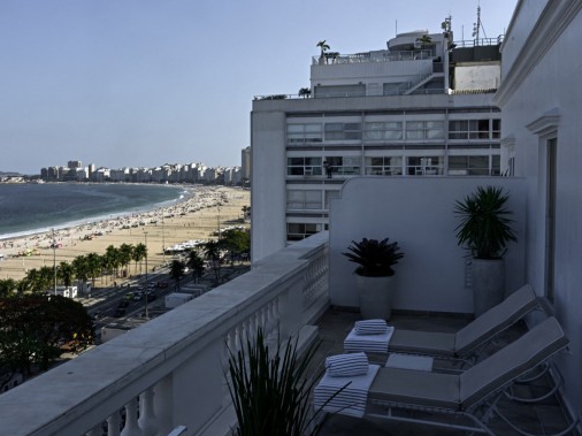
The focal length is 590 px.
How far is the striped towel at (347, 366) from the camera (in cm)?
443.8
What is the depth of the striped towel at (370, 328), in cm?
584.0
